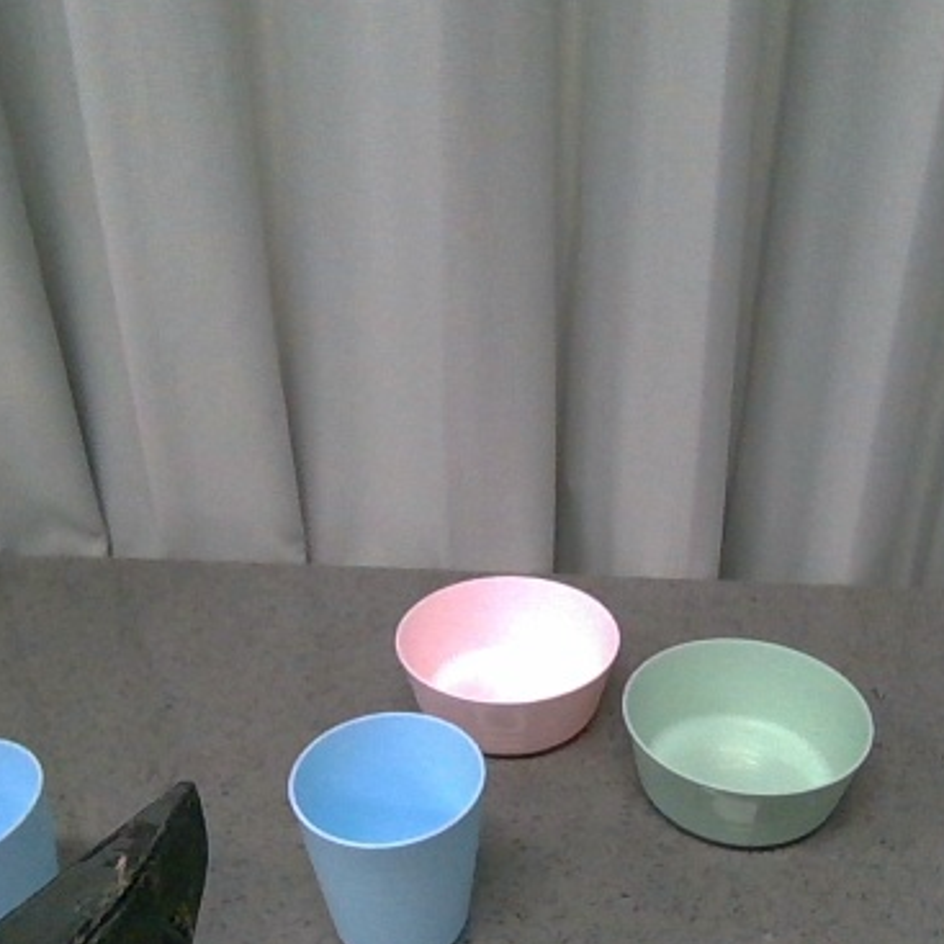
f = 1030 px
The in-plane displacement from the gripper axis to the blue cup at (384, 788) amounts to 68 mm to the left and 231 mm down.
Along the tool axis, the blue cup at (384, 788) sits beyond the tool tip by 263 mm.
